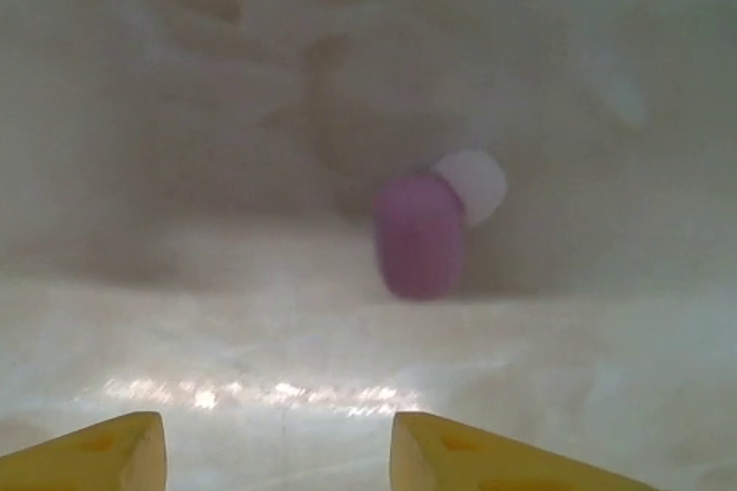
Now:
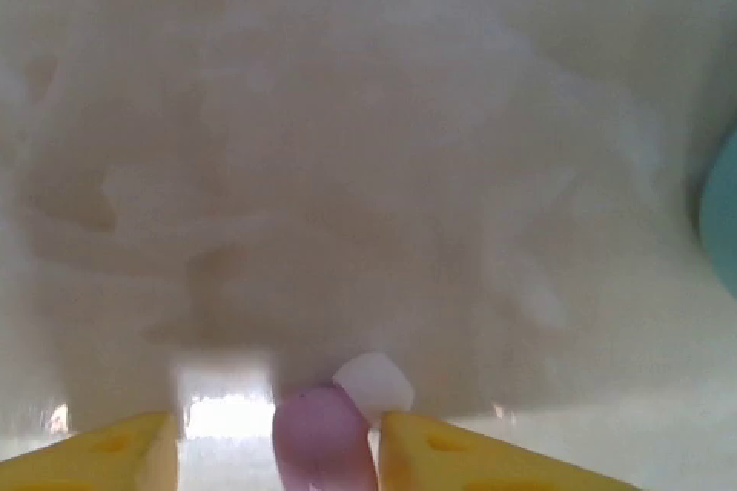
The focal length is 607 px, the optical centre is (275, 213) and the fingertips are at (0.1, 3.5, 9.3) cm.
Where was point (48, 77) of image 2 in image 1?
out of view
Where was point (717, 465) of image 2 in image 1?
out of view
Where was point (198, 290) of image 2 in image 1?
[311, 79]
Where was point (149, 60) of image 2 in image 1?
out of view
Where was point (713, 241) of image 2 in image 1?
out of view
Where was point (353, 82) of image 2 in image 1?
out of view
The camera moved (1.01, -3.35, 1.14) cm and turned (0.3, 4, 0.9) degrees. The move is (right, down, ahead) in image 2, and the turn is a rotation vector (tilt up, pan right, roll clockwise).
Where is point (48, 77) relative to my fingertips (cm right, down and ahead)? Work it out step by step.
Same point in image 1: out of view, so can't triangulate
Depth by eye ≈ 8.0 cm
Right of the camera = (x − centre x) × depth / focal length = (48 − 275) × 8.0 / 607 = -3.0 cm
Down from the camera = (y − centre y) × depth / focal length = (77 − 213) × 8.0 / 607 = -1.8 cm
Offset = (right, down, depth) − fingertips = (-3.0, -1.8, 8.0) − (0.1, 3.5, 9.3) = (-3.1, -5.3, -1.3) cm
Between the fingers? no
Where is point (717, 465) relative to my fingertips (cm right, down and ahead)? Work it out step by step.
Same point in image 1: out of view, so can't triangulate
Depth by eye ≈ 10.4 cm
Right of the camera ≈ 7.7 cm
Down from the camera ≈ 4.4 cm
Offset = (right, down, depth) − fingertips = (7.7, 4.4, 10.4) − (0.1, 3.5, 9.3) = (7.6, 0.9, 1.1) cm
Between the fingers? no
